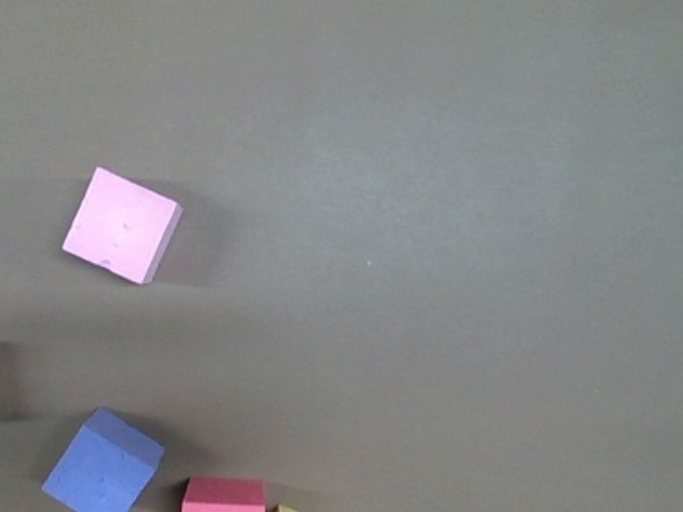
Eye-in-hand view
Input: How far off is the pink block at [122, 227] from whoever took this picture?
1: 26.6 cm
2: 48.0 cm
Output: 2
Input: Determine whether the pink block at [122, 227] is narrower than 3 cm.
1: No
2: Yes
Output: 1
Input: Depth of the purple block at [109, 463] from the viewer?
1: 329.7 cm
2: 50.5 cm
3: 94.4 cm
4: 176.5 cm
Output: 2
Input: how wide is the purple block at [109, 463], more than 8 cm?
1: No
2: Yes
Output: 1
